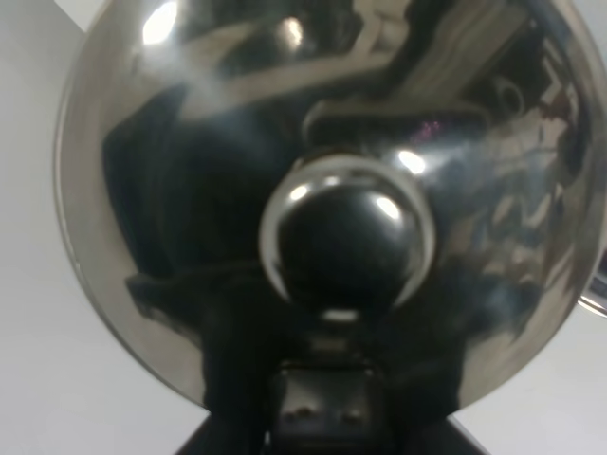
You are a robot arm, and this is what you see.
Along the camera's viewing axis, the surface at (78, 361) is 394 millimetres out.
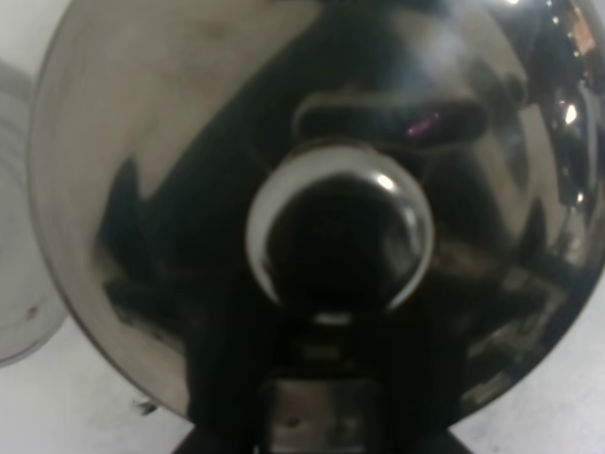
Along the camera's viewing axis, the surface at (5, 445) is 224 millimetres out.
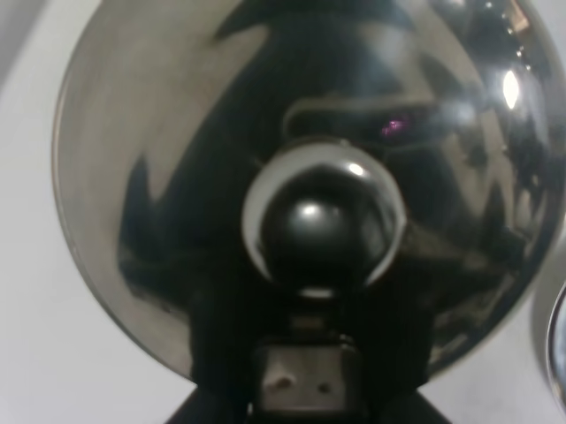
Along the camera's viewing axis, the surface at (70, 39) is 239 millimetres out.
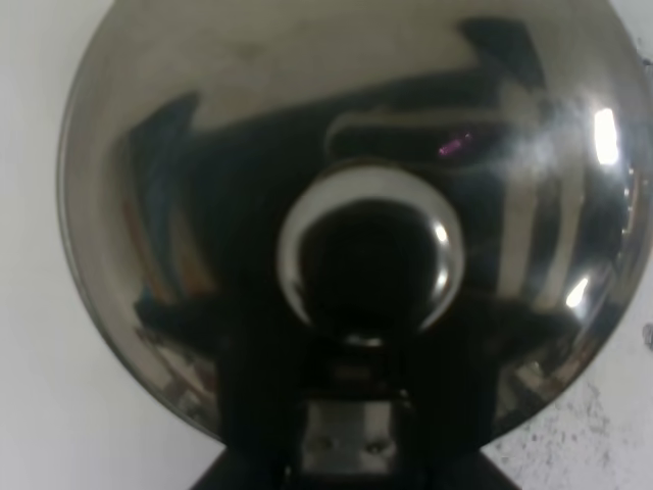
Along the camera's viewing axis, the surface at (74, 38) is 193 millimetres out.
